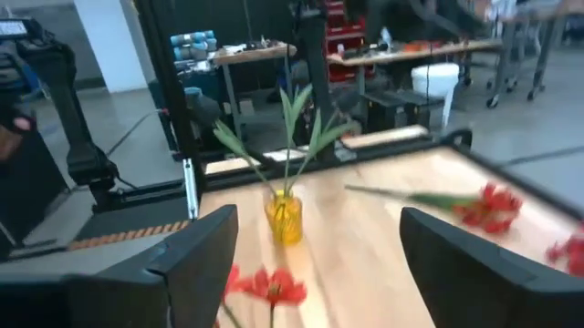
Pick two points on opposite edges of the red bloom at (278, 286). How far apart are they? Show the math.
Physical size ≈ 6.1 cm
Edges: (269, 303), (287, 272)
Size in the image = √((287 − 269)² + (303 − 272)²) = 36 px
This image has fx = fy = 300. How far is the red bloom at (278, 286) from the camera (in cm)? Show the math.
Distance = focal length × physical size ÷ size in the image = 300 × 6.1 ÷ 36 = 50.8 cm
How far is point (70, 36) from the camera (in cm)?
469.8
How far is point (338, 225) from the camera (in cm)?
61.8
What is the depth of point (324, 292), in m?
0.476
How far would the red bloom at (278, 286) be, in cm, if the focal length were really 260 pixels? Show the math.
Distance = focal length × physical size ÷ size in the image = 260 × 6.1 ÷ 36 = 44.1 cm
